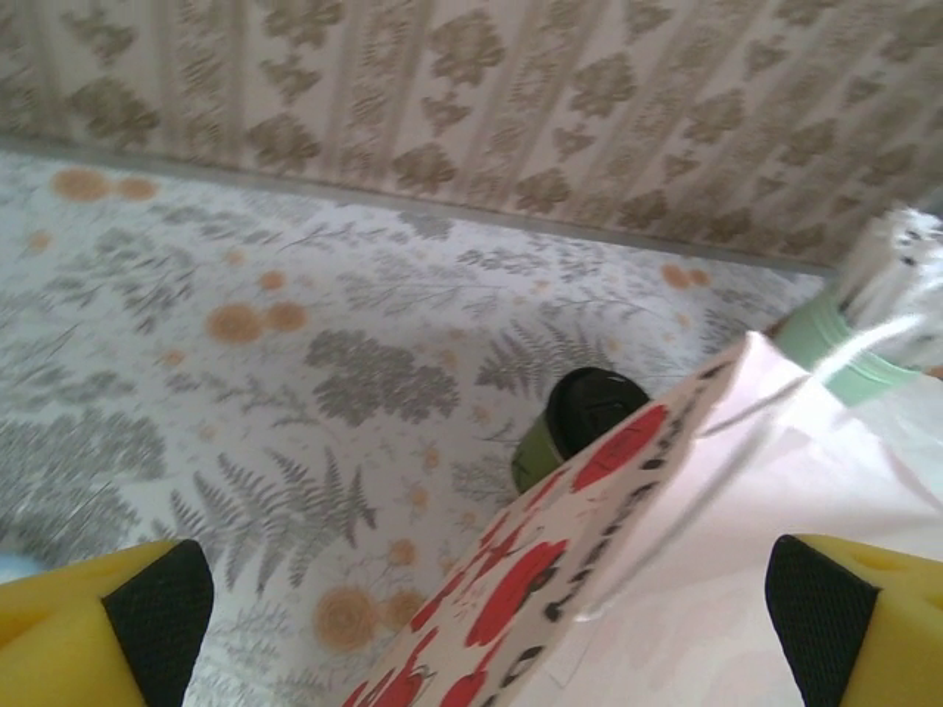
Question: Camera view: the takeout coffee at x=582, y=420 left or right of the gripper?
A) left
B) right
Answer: B

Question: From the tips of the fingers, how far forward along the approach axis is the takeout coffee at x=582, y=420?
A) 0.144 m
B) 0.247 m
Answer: B

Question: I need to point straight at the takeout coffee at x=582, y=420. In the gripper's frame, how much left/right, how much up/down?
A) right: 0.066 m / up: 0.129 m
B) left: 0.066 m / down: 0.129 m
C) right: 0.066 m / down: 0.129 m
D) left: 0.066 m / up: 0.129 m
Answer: C

